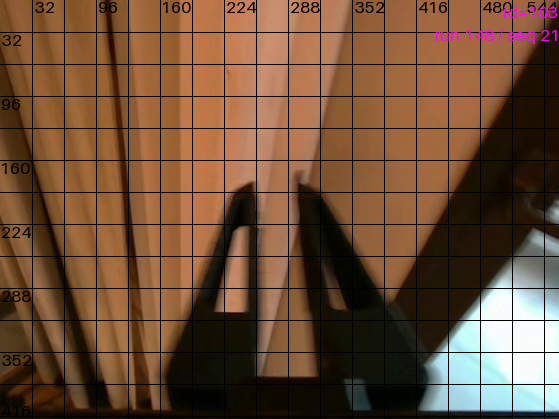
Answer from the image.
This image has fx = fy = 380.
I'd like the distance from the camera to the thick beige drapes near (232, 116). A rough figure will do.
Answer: 38 centimeters
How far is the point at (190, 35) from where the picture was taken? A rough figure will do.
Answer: 36 centimeters
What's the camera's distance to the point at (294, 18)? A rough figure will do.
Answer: 35 centimeters
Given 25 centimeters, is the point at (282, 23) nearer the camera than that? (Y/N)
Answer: N
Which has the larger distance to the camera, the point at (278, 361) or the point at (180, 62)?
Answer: The point at (278, 361)
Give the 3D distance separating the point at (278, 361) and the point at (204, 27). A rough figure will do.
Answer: 72 centimeters
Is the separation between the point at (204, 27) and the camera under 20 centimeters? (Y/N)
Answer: N
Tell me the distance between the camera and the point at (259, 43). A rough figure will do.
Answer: 34 centimeters
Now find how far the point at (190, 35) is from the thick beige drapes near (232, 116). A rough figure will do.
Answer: 8 centimeters
